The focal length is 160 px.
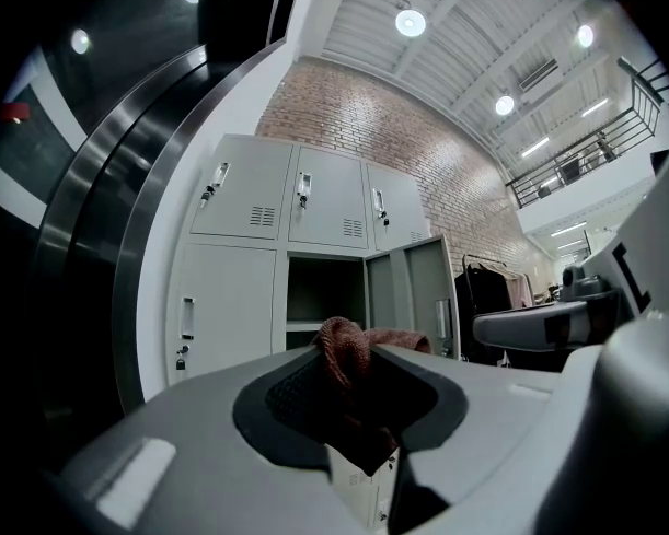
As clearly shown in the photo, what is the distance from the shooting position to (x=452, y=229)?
1.520 meters

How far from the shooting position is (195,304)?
354mm

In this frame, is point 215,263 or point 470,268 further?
point 470,268

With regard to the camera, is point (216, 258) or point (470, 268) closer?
point (216, 258)

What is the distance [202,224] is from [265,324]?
1.112 feet

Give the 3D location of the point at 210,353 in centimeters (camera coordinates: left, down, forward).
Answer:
(31.3, 22.0, 33.8)

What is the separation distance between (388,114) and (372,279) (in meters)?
2.604

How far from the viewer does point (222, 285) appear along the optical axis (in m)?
0.390

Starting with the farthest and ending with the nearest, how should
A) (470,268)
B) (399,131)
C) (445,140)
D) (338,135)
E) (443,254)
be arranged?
(445,140)
(399,131)
(338,135)
(470,268)
(443,254)

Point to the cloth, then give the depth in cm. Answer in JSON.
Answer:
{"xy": [346, 348], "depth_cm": 10.2}

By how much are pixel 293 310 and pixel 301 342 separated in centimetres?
15.9

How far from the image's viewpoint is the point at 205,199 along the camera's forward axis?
0.406 m

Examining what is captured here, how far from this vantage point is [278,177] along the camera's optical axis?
1.662 ft

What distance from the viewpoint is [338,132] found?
129.3 centimetres

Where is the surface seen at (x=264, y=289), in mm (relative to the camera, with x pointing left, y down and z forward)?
(187, 59, 422)

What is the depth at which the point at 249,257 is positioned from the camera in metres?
0.427

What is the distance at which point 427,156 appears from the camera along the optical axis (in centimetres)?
173.0

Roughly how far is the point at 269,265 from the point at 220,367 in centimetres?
30.0
